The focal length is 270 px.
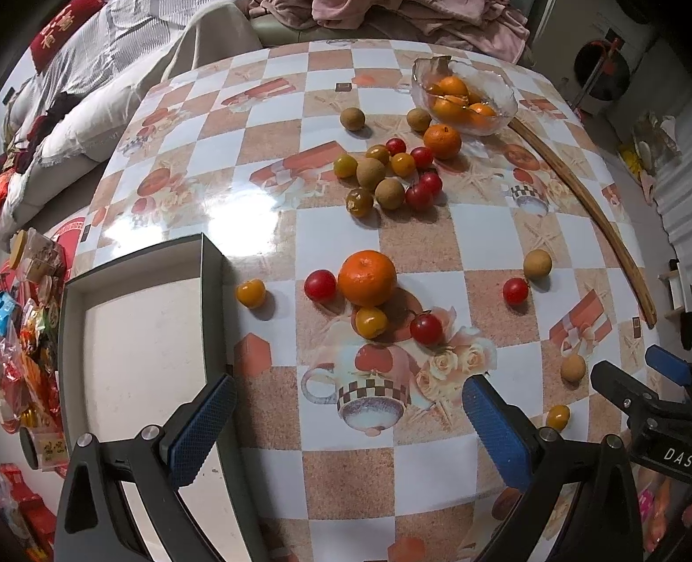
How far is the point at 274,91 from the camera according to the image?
28.3cm

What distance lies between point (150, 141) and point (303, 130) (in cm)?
23.6

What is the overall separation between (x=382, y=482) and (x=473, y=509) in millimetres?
85

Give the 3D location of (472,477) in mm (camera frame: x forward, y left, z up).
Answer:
(149, -97, -148)

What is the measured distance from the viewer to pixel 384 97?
0.888 ft

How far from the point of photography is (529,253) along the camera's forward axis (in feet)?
0.618

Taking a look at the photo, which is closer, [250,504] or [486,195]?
[250,504]

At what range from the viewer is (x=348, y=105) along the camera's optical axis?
0.265 metres

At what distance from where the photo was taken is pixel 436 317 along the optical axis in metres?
0.175

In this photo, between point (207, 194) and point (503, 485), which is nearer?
point (503, 485)

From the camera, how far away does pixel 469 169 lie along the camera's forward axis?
0.233 m

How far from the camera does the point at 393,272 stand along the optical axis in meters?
0.173

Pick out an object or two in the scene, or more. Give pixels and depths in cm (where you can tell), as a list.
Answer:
- shallow dark-rimmed tray (212, 304): 17.9 cm
- mandarin (367, 278): 16.7 cm
- glass bowl (503, 115)

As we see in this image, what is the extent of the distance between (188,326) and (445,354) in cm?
20.0

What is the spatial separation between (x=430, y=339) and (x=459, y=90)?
0.280 m

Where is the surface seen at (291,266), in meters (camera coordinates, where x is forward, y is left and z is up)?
(0.205, 0.042, 0.011)

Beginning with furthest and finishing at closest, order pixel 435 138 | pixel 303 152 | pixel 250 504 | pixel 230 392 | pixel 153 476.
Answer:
pixel 303 152 > pixel 435 138 > pixel 250 504 > pixel 230 392 > pixel 153 476

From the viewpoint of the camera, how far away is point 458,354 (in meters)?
0.180
